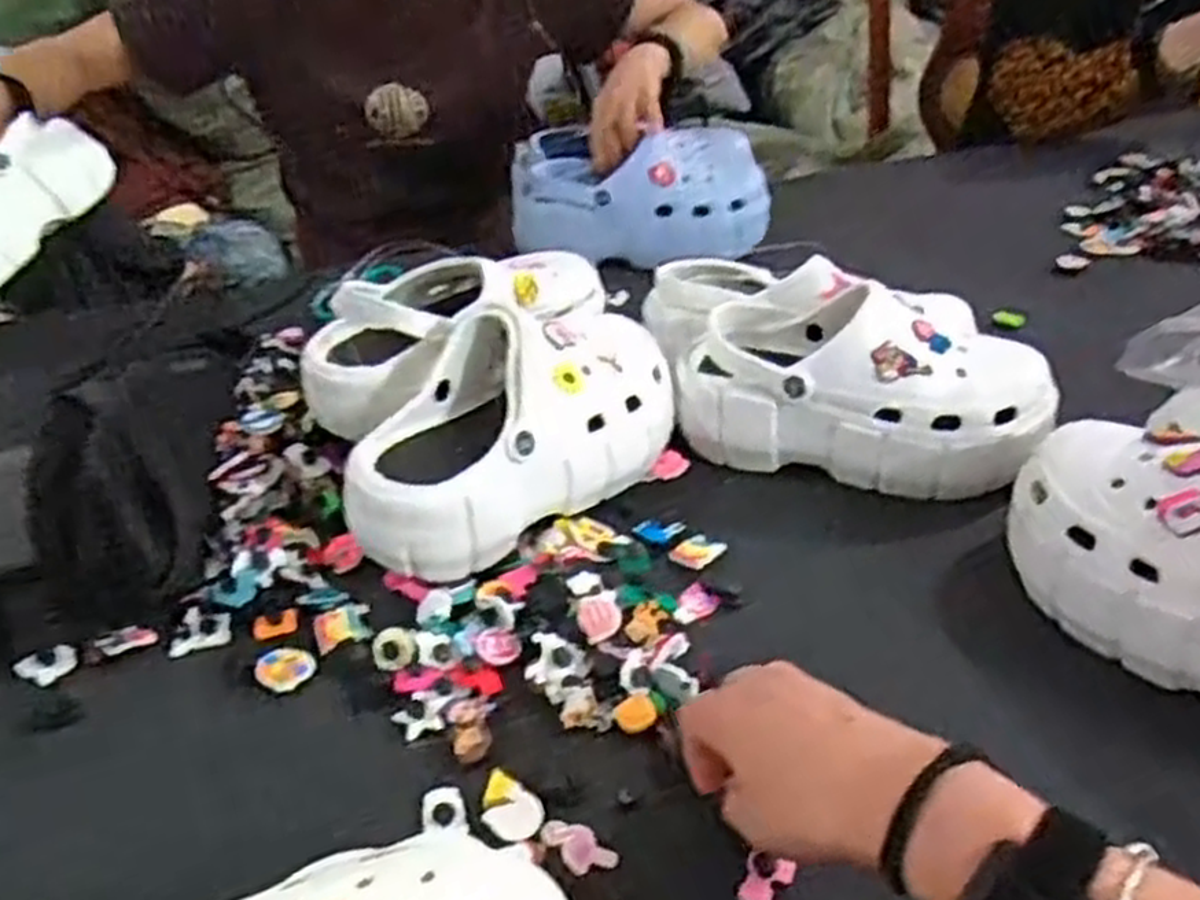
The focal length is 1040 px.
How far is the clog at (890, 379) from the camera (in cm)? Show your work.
Endpoints: (679, 360), (1055, 423)
Actual span ≈ 26.5 cm
Span in pixels = √((1055 - 679)² + (423 - 360)²) = 381 px
Distance from the camera = focal length × actual span / span in pixels = 1040 × 26.5 / 381 = 72.3 cm
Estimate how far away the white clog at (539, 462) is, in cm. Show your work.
Endpoints: (344, 520), (657, 342)
Actual span ≈ 23.6 cm
Span in pixels = √((657 - 344)² + (520 - 342)²) = 360 px
Distance from the camera = focal length × actual span / span in pixels = 1040 × 23.6 / 360 = 68.2 cm
